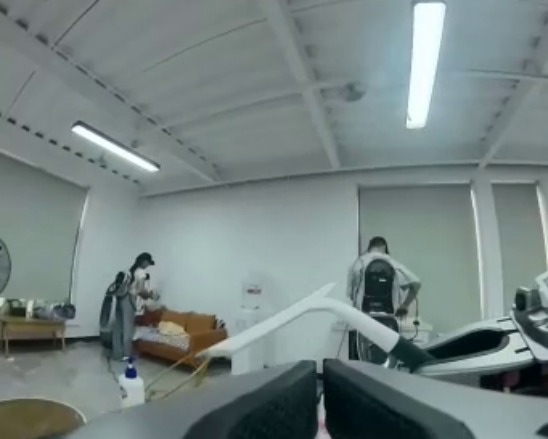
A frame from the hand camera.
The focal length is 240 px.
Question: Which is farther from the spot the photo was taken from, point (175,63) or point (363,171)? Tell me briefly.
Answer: Point (363,171), by depth.

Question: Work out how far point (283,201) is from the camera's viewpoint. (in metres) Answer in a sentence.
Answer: It's roughly 3.35 m from the lens.

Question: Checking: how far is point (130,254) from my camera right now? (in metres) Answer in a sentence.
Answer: I'd say 4.19 m.

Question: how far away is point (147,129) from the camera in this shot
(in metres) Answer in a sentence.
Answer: I'd estimate 2.56 m.

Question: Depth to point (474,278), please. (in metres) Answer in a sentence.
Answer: I'd say 2.25 m.

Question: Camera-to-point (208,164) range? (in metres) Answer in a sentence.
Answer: Point (208,164) sits about 3.48 m away.

